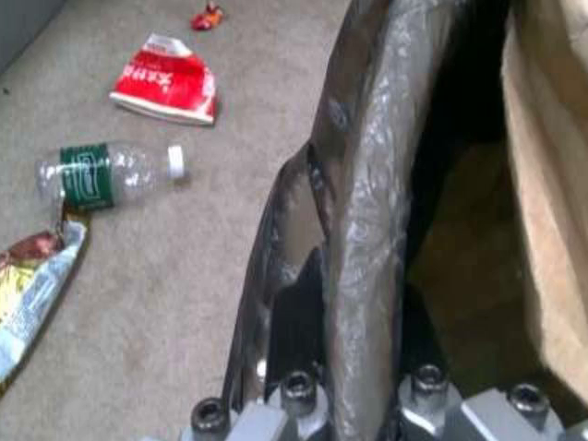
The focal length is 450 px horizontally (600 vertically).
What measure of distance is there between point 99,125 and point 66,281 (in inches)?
9.58

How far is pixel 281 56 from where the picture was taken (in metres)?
0.864

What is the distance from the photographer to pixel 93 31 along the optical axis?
34.46 inches

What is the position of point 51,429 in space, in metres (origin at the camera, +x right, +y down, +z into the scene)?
(-0.232, 0.150, 0.426)

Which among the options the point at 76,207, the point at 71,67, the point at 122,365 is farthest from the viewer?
the point at 71,67

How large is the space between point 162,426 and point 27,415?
5.12 inches

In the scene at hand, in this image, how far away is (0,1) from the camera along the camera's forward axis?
0.755 m

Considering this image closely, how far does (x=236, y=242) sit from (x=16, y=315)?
249 mm

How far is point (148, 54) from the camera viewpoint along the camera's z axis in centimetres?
76.7

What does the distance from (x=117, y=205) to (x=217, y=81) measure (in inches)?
10.87

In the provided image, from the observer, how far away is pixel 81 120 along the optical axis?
711 millimetres

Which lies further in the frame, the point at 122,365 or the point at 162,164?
the point at 162,164

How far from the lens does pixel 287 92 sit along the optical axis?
2.607 feet

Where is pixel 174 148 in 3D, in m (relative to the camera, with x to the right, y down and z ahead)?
(-0.167, -0.076, 0.644)

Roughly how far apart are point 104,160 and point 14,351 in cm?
21.1

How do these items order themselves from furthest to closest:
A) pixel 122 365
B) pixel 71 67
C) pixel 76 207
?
pixel 71 67 → pixel 76 207 → pixel 122 365

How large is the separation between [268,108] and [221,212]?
20.7 centimetres

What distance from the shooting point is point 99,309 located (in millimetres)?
509

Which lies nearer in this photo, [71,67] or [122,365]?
[122,365]

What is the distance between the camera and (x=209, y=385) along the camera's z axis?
46.4cm

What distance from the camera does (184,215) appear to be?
0.604 m

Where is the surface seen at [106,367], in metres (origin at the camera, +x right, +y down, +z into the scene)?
(-0.195, 0.115, 0.468)
